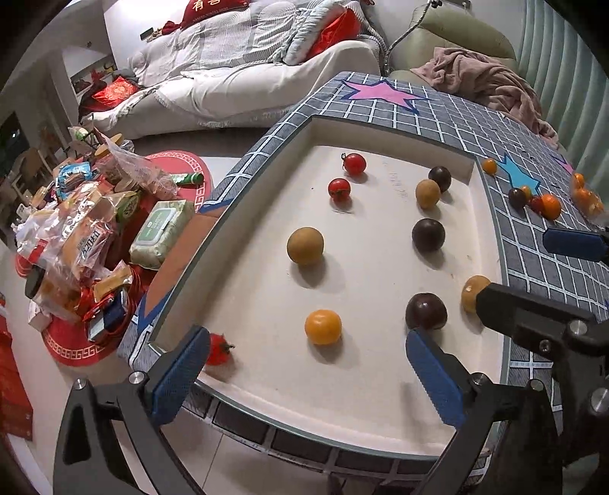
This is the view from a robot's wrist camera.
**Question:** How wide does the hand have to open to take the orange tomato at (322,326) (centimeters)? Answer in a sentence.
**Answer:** The physical width of the orange tomato at (322,326) comes out to 2.2 centimeters.

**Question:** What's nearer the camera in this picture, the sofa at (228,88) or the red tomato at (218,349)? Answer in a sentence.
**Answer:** The nearer to the camera, of the sofa and the red tomato at (218,349), is the red tomato.

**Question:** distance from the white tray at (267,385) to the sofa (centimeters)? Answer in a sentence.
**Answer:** A string stretched from the white tray to the sofa would measure 129.2 centimeters.

